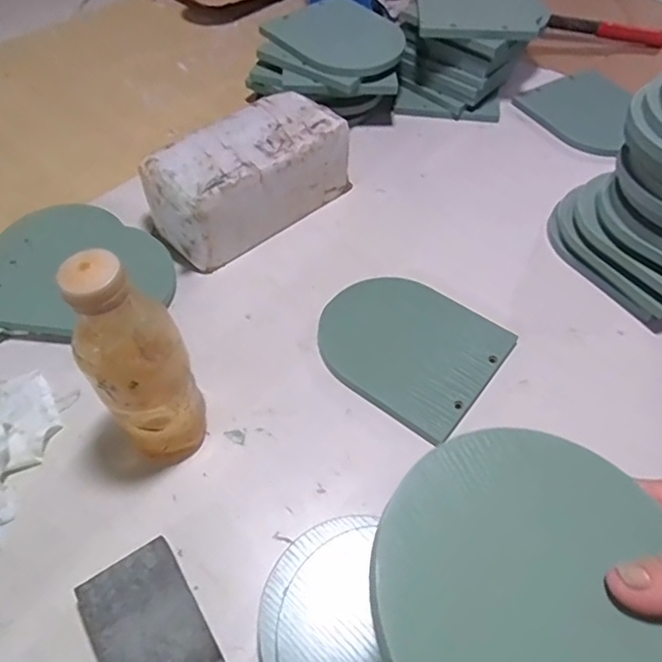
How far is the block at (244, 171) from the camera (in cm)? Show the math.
Edge pixels: (154, 226), (349, 128)
Actual size: about 24.0 cm
Apparent size = sqrt((349 - 154)^2 + (226 - 128)^2) = 218 px
Focal length: about 570 px
Distance = focal length * actual size / apparent size = 570 * 24.0 / 218 = 62.8 cm
